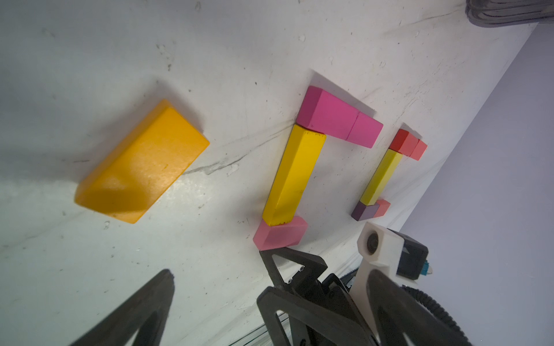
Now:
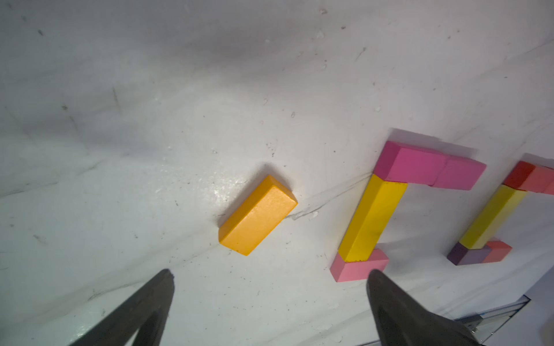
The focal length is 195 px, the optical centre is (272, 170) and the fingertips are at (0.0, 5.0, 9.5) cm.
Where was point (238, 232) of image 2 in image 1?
[111, 185]
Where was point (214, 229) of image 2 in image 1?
[67, 187]
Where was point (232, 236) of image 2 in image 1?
[100, 192]
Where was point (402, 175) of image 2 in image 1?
[322, 124]
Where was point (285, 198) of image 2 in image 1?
[190, 133]
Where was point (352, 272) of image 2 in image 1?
[276, 238]
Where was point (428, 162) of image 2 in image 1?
[343, 113]
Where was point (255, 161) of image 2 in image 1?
[140, 72]
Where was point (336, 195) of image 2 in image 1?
[258, 144]
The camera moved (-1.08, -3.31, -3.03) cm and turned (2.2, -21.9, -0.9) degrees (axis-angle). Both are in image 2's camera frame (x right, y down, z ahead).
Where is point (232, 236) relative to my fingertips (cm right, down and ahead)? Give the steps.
Same point in image 1: (100, 192)
Lens distortion: small
Corrected for the turn = (100, 192) rotated by (-2.2, 21.9, 0.9) degrees = (202, 193)
Shift in y = 193 - 236 = -43 px
Pixels from centre = 193 - 170 = 23 px
Depth = (focal length * move down - pixels from centre * move ahead) / shift = (195 * (-3.31) - 23 * (-3.03)) / (-43) = (-645.45 - (-69.69)) / (-43) = -575.76 / (-43) = 13.4 cm
Right of the camera ~ -2.7 cm
Down from the camera ~ 4.3 cm
From the fingertips = (right, down, depth) - fingertips = (-2.7, 4.3, 13.4) - (0.0, 5.0, 9.5) = (-2.7, -0.7, 3.9) cm
Would closing now pinch that exact spot? no
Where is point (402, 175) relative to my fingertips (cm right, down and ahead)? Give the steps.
Same point in image 1: (322, 124)
Lens distortion: small
Corrected for the turn = (322, 124) rotated by (-2.2, 21.9, 0.9) degrees = (415, 125)
Shift in y = 125 - 175 = -50 px
Pixels from centre = 125 - 170 = -45 px
Depth = (focal length * move down - pixels from centre * move ahead) / shift = (195 * (-3.31) - (-45) * (-3.03)) / (-50) = (-645.45 - 136.35) / (-50) = -781.8 / (-50) = 15.6 cm
Right of the camera = (x - centre x) * depth / focal length = (402 - 272) * 15.6 / 195 = 10.4 cm
Down from the camera = (y - centre y) * depth / focal length = (175 - 170) * 15.6 / 195 = 0.4 cm
From the fingertips = (right, down, depth) - fingertips = (10.4, 0.4, 15.6) - (0.0, 5.0, 9.5) = (10.4, -4.6, 6.1) cm
Would closing now pinch that exact spot? no
